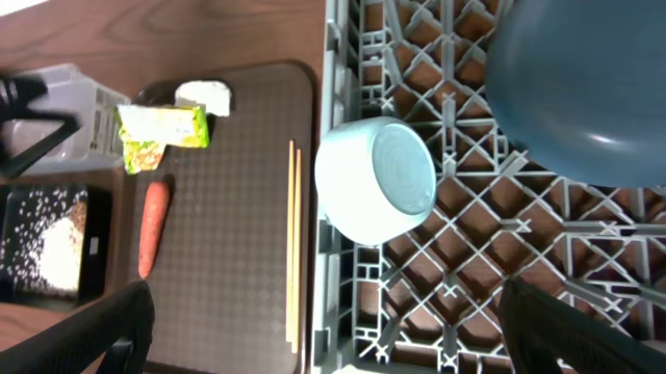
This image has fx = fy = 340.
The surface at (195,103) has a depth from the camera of 0.457 m.
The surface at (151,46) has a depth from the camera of 0.532 m.
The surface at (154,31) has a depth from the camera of 0.535 m.
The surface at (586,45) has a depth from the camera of 0.244 m.
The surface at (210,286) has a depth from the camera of 0.440 m.
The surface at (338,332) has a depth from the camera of 0.343 m.
